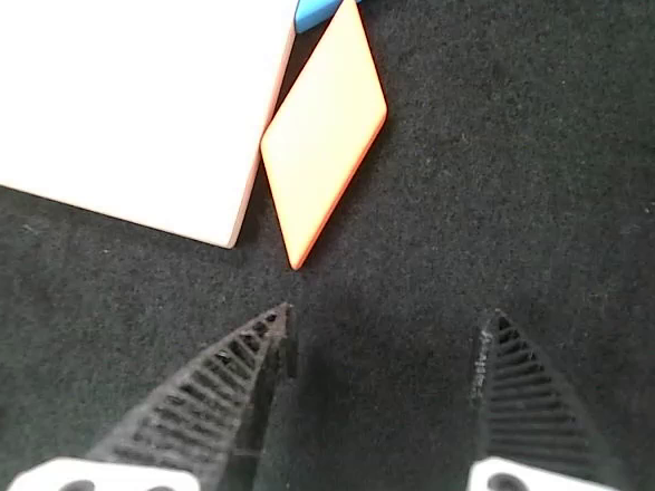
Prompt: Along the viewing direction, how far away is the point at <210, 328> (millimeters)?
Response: 134

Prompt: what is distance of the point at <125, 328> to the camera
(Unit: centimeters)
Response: 13.5

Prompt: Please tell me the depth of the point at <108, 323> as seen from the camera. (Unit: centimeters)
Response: 13.5

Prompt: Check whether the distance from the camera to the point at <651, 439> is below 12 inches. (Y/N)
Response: Y

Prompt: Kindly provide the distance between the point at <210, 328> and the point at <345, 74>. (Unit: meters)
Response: 0.075

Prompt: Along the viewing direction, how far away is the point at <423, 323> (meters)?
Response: 0.133

